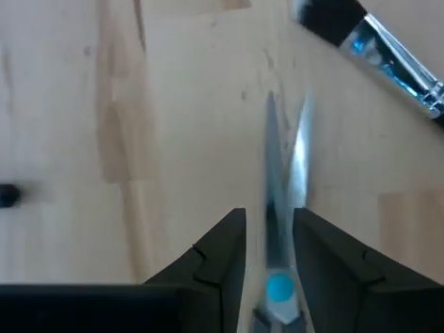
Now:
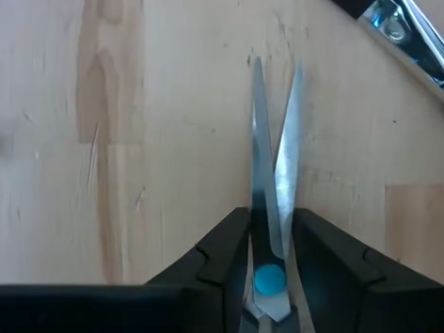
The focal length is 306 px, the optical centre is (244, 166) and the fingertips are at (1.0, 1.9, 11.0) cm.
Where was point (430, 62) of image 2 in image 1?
[408, 80]
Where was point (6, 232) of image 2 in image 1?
[52, 260]
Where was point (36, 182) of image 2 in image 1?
[73, 219]
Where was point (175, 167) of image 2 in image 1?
[189, 195]
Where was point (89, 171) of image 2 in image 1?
[119, 206]
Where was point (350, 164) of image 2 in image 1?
[344, 177]
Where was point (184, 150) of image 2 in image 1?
[196, 180]
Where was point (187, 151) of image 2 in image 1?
[198, 181]
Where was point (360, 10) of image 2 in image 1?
[341, 40]
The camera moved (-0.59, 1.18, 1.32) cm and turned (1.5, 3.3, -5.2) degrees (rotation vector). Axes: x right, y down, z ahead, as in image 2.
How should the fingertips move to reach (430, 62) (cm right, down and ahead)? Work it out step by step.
Same point in image 1: (408, 80)
Lens distortion: small
With the camera's turn undone = (408, 80) rotated by (-1.5, -3.3, 5.2) degrees = (391, 105)
Parallax in y = 105 - 62 = 43 px
Pixels from centre = 105 - 166 = -61 px
Depth = (focal length · move down - pixels from centre · move ahead) / parallax = (306 · 1.18 - (-61) · 1.32) / 43 = (361.08 - (-80.52)) / 43 = 441.6 / 43 = 10.3 cm
Right of the camera ≈ 6.4 cm
Down from the camera ≈ -3.6 cm
Offset = (right, down, depth) - fingertips = (6.4, -3.6, 10.3) - (1.0, 1.9, 11.0) = (5.4, -5.5, -0.7) cm
Would the fingertips close on that exact spot? no
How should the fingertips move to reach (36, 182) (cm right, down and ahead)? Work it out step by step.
Same point in image 1: (73, 219)
Lens distortion: small
With the camera's turn undone = (73, 219) rotated by (-1.5, -3.3, 5.2) degrees = (44, 212)
Parallax in y = 212 - 182 = 30 px
Pixels from centre = 212 - 166 = 46 px
Depth = (focal length · move down - pixels from centre · move ahead) / parallax = (306 · 1.18 - 46 · 1.32) / 30 = (361.08 - 60.72) / 30 = 300.36 / 30 = 10.0 cm
Right of the camera = (x - centre x) · depth / focal length = (36 - 244) · 10.0 / 306 = -6.8 cm
Down from the camera = (y - centre y) · depth / focal length = (182 - 166) · 10.0 / 306 = 0.5 cm
Offset = (right, down, depth) - fingertips = (-6.8, 0.5, 10.0) - (1.0, 1.9, 11.0) = (-7.8, -1.4, -1.0) cm
Would the fingertips close on that exact spot? no
